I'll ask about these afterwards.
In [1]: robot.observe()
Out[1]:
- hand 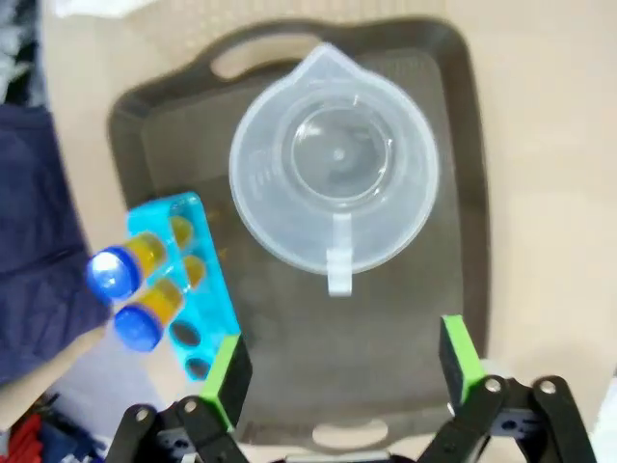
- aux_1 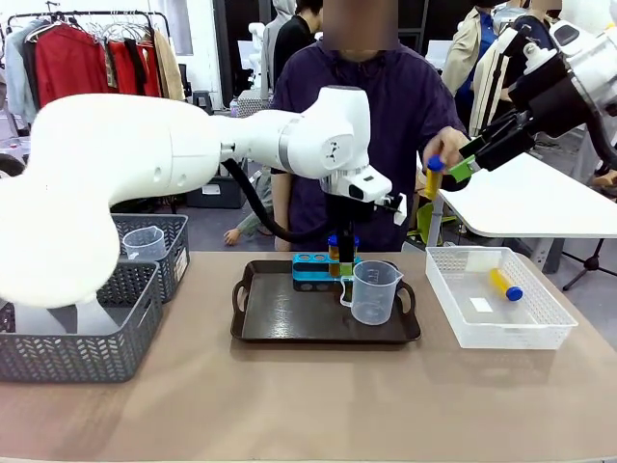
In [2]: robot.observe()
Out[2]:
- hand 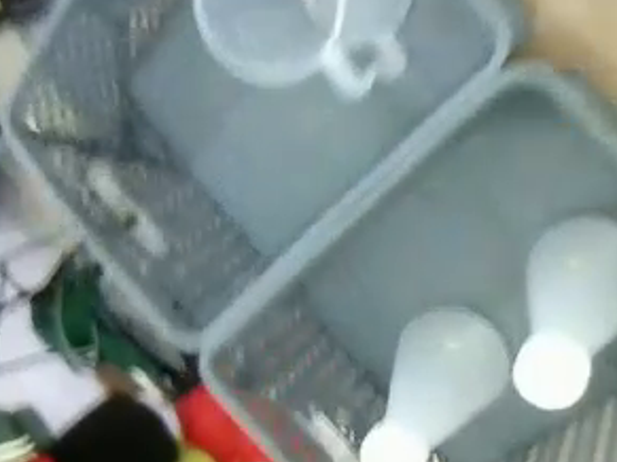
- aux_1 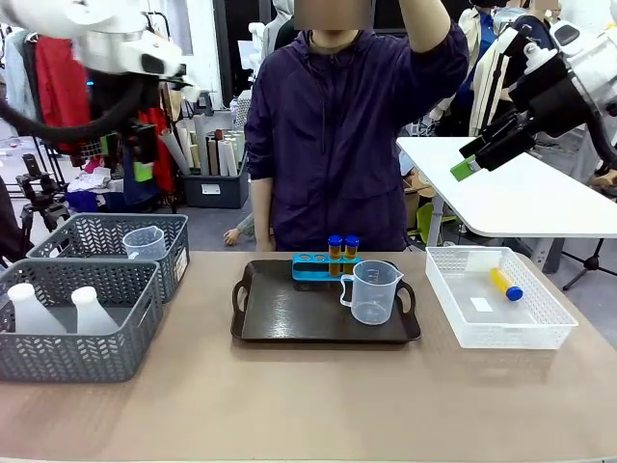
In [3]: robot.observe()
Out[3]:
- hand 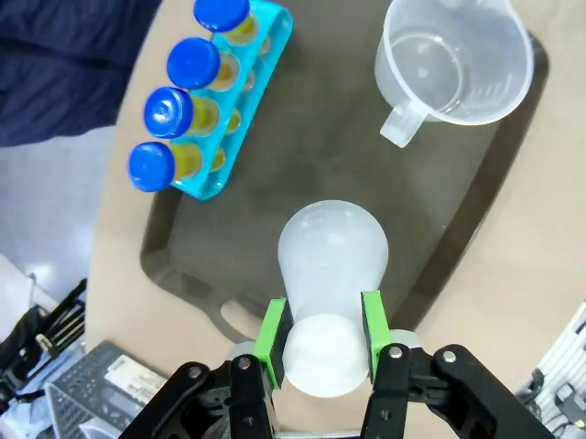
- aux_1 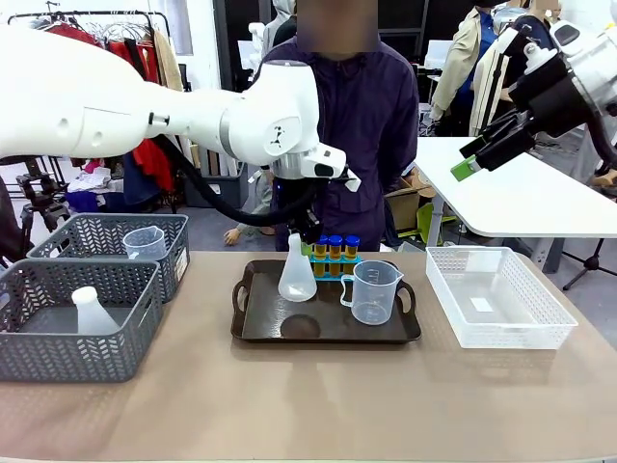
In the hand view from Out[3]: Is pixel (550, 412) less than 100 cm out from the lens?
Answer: yes
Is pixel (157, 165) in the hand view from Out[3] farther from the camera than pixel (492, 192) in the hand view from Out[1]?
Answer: no
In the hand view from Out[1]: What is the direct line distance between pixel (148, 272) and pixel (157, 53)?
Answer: about 18.3 cm
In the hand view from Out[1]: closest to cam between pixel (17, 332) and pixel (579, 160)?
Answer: pixel (579, 160)
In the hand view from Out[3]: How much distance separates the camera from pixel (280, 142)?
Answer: about 29.7 cm
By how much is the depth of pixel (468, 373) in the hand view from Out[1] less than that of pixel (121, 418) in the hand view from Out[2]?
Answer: 149.1 cm
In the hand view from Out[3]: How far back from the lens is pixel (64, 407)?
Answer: about 34.9 cm
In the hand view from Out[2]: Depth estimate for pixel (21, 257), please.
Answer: about 194.3 cm
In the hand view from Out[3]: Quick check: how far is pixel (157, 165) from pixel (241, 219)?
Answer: about 13.5 cm
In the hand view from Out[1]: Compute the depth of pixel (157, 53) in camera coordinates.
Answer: about 24.8 cm
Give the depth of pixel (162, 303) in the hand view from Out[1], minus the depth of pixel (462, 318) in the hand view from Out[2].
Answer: -30.4 cm
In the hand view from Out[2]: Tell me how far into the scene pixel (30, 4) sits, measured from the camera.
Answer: about 113.0 cm
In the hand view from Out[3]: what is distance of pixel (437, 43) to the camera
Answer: about 24.8 cm
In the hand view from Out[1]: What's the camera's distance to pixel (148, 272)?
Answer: about 21.6 cm
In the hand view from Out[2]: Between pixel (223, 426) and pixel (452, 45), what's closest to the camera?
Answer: pixel (452, 45)
